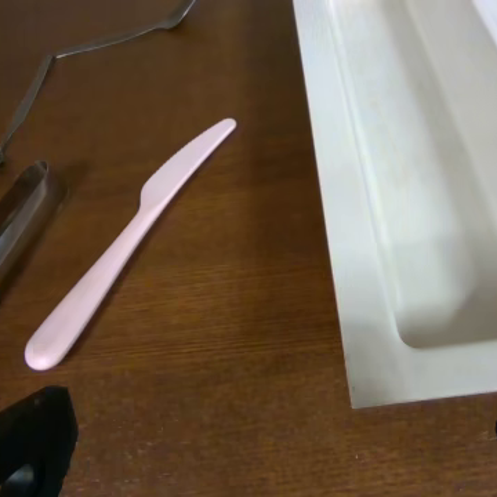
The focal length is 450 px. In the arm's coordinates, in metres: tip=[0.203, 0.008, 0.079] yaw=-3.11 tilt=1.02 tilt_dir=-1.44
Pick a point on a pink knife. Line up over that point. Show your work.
Pink knife: pixel (60, 330)
Where the gripper would land: (325, 463)
Error right in the image ≈ -0.127 m
Error up in the image ≈ 0.060 m
Image right, in the arm's axes = (cos(yaw), sin(yaw)) = (cos(-3.11), sin(-3.11)) = (-1.000, -0.032)
Image up, in the arm's axes = (-sin(yaw), cos(yaw)) = (0.032, -1.000)
Move = error right * image right + error up * image up = -0.127 * (-1.000, -0.032) + 0.060 * (0.032, -1.000) = (0.129, -0.056) m
Target = tip + move = (0.203, 0.008) + (0.129, -0.056) = (0.332, -0.048) m
Length of the move = sqrt(0.129^2 + (-0.056)^2) = 0.141 m
Lined up before the move (within 0.02 m)? 0.141 >= 0.02, so no
